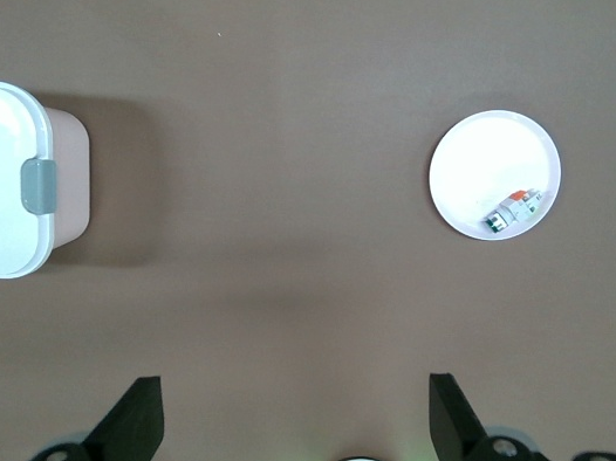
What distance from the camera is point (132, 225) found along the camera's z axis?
70.8 cm

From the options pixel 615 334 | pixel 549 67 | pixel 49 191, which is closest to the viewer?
pixel 49 191

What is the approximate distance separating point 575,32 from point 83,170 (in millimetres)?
724

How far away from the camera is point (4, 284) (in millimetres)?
743

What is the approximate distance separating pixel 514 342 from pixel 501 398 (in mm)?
95

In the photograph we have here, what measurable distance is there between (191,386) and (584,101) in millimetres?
738

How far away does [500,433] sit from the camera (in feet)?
2.34

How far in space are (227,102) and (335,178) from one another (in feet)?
0.63

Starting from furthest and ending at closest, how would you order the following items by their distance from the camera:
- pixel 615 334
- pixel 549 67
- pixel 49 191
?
pixel 615 334 > pixel 549 67 > pixel 49 191

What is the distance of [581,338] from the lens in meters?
0.68

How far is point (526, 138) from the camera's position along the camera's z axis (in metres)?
0.63

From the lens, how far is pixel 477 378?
0.70 meters

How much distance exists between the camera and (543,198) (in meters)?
0.63

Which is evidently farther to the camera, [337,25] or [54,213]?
[337,25]

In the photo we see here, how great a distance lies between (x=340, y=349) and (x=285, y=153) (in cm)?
31.4

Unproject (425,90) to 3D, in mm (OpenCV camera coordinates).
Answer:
(168, -200, 636)

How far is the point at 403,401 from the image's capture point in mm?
720

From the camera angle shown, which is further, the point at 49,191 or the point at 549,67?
the point at 549,67

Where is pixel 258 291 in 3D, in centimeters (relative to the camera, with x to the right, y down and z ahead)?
(-7.7, 9.5, 70.9)

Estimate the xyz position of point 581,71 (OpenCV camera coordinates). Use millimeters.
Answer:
(385, -223, 613)

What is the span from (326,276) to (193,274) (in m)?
0.21

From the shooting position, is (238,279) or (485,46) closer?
(485,46)

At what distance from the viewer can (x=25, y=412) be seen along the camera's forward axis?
0.78m
